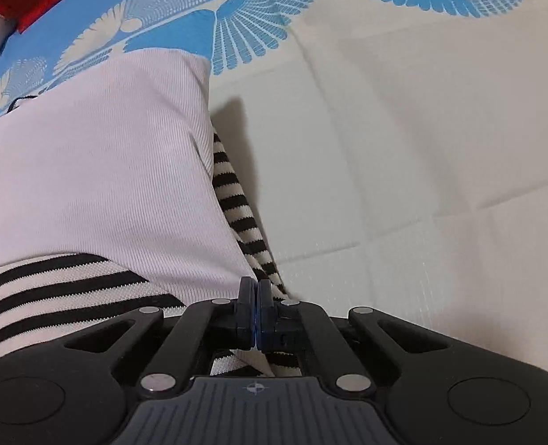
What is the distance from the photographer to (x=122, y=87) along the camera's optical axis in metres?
0.168

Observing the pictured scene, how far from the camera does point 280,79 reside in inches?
10.45

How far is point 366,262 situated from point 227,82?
20.0cm

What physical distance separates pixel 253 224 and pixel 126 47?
0.328m

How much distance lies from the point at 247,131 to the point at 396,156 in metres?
0.114

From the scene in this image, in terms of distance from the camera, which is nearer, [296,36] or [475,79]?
[475,79]

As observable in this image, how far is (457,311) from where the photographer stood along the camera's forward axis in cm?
16.8

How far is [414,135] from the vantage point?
0.215 metres

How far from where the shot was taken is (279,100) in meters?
0.257

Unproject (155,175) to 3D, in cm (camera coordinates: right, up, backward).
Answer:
(-5.9, 2.3, -15.5)

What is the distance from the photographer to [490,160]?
0.637ft

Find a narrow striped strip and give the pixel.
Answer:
(241, 217)

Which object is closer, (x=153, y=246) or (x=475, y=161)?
(x=153, y=246)

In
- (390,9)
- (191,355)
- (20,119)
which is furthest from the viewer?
(390,9)

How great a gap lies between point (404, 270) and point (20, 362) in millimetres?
188

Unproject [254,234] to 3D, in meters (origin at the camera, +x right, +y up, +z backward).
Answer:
(-0.013, -0.008, -0.211)

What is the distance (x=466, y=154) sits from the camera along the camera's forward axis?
7.88 inches

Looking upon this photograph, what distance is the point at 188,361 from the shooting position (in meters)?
0.063
